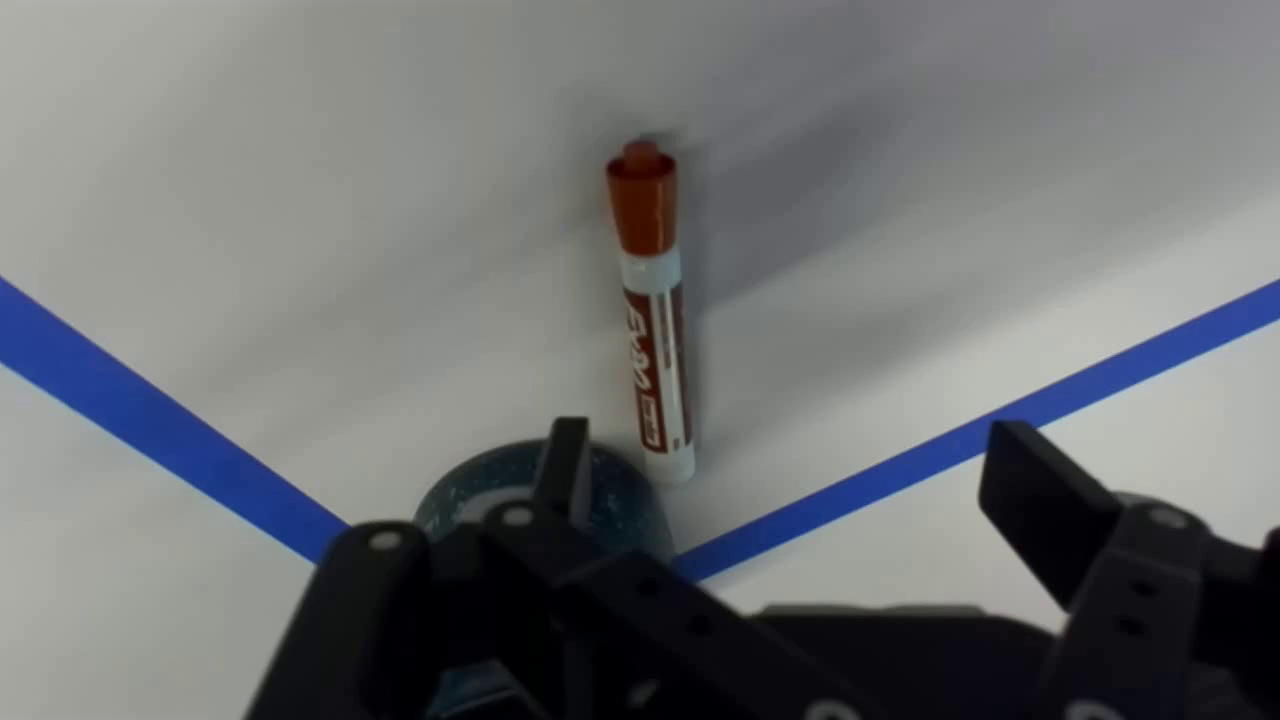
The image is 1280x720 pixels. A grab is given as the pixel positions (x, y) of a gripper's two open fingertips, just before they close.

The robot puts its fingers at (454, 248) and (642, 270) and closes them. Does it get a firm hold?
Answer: No

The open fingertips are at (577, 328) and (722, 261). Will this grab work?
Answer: Yes

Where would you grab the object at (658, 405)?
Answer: [[592, 344], [711, 323]]

